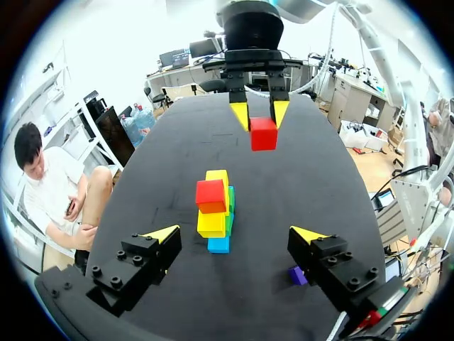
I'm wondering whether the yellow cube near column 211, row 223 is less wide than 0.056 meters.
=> yes
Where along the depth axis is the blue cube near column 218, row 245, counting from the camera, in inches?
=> 8.1 inches
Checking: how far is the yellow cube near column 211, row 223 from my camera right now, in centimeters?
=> 16.8 centimeters
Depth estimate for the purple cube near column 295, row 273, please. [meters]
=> 0.169 meters
